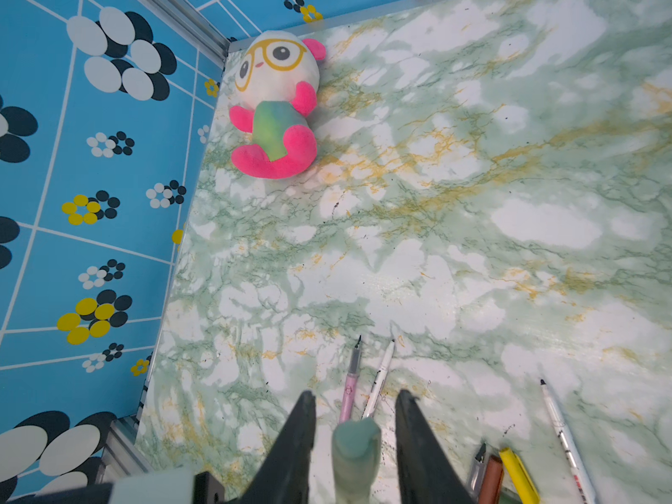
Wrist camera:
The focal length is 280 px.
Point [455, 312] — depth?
27.8 centimeters

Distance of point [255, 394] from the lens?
40.2 centimeters

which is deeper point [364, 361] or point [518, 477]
Point [364, 361]

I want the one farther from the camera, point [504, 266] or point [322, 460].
Point [504, 266]

